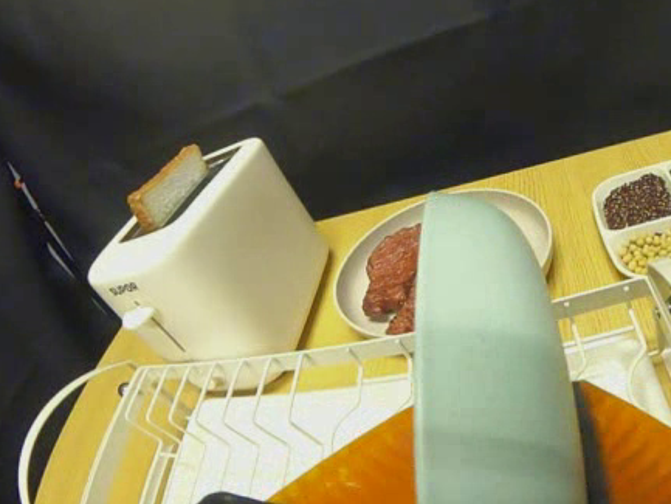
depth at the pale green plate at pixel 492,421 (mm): 87
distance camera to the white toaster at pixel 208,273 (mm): 385
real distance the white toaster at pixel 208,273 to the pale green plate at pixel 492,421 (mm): 325
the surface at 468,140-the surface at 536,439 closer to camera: surface at 536,439
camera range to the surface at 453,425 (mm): 86
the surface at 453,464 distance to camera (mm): 81
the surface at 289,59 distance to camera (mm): 629
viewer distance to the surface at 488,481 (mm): 78
